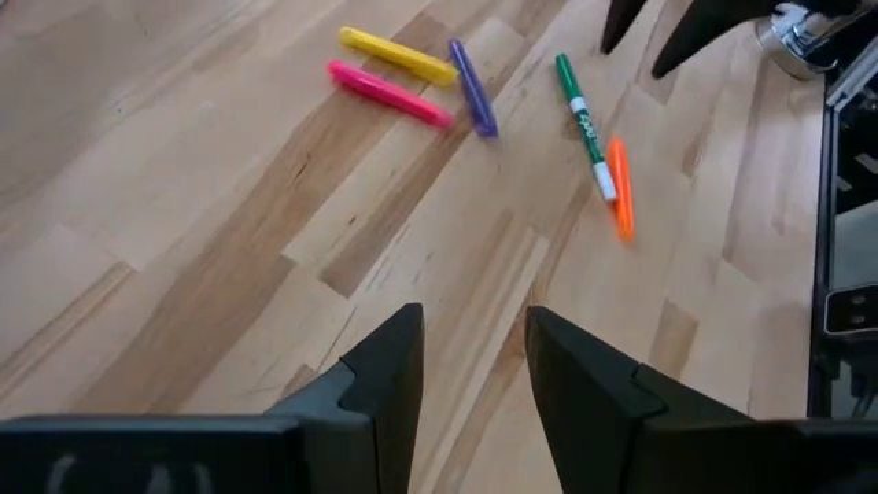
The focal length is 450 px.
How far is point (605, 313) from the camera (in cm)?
29.4
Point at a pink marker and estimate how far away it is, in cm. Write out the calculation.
Location: (358, 80)
Edges: (326, 66), (451, 123)
Size in pixels = sqrt((451 - 326)**2 + (123 - 66)**2) = 137 px
Real size ~ 9.0 cm
Distance = focal length * real size / size in pixels = 450 * 9.0 / 137 = 29.6 cm
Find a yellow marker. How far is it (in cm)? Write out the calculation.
Location: (428, 67)
Edges: (340, 31), (454, 78)
Size in pixels = sqrt((454 - 340)**2 + (78 - 31)**2) = 123 px
Real size ~ 8.5 cm
Distance = focal length * real size / size in pixels = 450 * 8.5 / 123 = 31.1 cm
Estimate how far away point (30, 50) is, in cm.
23.6
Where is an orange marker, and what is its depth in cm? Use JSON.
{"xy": [623, 206], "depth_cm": 33.0}
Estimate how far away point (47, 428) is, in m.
0.033
